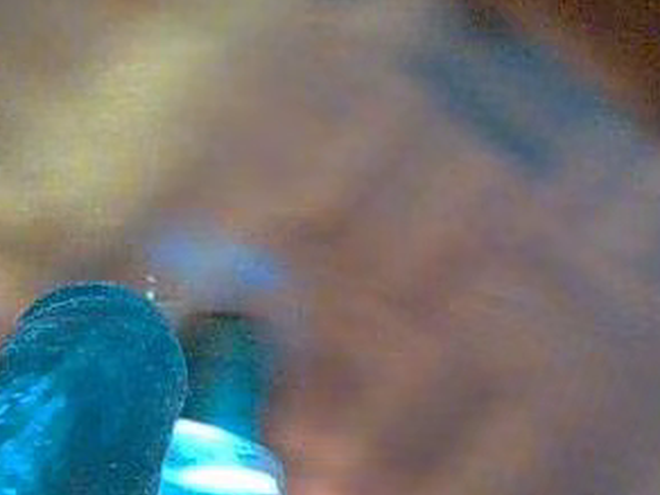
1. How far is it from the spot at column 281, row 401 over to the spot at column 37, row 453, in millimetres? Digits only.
607
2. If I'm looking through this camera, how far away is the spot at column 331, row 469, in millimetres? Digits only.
684
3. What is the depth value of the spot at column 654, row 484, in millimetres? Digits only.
732
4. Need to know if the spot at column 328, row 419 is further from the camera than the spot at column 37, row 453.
yes
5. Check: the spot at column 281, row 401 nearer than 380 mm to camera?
no
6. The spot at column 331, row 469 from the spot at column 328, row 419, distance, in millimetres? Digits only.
40
